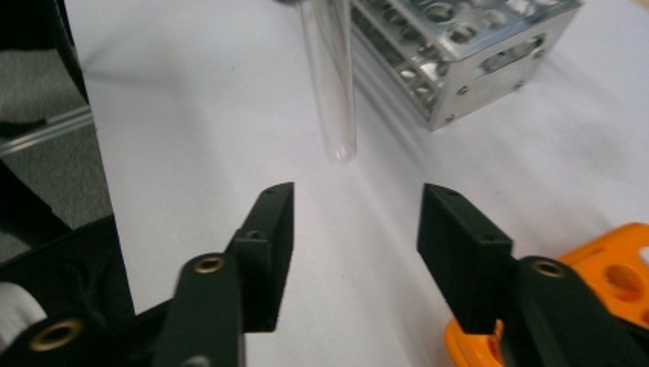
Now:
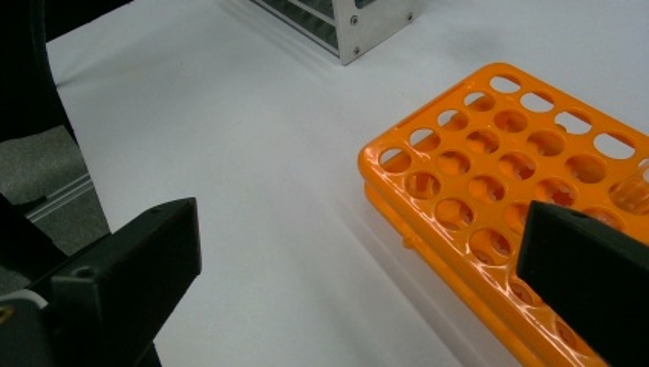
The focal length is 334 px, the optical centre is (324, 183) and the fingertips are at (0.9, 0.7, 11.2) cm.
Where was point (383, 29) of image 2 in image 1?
[486, 98]
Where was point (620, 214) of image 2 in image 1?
out of view
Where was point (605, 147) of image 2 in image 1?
out of view
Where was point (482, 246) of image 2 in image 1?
out of view
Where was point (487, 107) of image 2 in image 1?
[633, 292]
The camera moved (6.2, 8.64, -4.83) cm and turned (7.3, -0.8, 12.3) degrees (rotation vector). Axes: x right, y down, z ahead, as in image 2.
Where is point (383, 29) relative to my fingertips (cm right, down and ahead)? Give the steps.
Match in image 1: (486, 98)
Lens distortion: small
Without the rotation = (486, 98) rotated by (-7.3, 0.8, -12.3) degrees = (470, 109)
Shift in x = 470 - 383 = 87 px
Pixels from centre = 470 - 324 = 146 px
Depth = (focal length × move right - pixels from centre × move ahead) / shift = (334 × 6.2 - 146 × (-4.83)) / 87 = (2070.8 - (-705.18)) / 87 = 2775.98 / 87 = 31.9 cm
Right of the camera = (x - centre x) × depth / focal length = (383 - 324) × 31.9 / 334 = 5.6 cm
Down from the camera = (y - centre y) × depth / focal length = (29 - 183) × 31.9 / 334 = -14.7 cm
From the fingertips = (right, down, depth) - fingertips = (5.6, -14.7, 31.9) - (0.9, 0.7, 11.2) = (4.7, -15.4, 20.7) cm
Between the fingers? no
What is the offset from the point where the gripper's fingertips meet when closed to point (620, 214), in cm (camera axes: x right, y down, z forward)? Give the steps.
Match in image 1: out of view, so can't triangulate
Estimated depth ≈ 15.2 cm
Right of the camera ≈ 13.6 cm
Down from the camera ≈ 1.5 cm
From the fingertips = (right, down, depth) - fingertips = (13.6, 1.5, 15.2) - (0.9, 0.7, 11.2) = (12.7, 0.8, 4.0) cm
Between the fingers? no
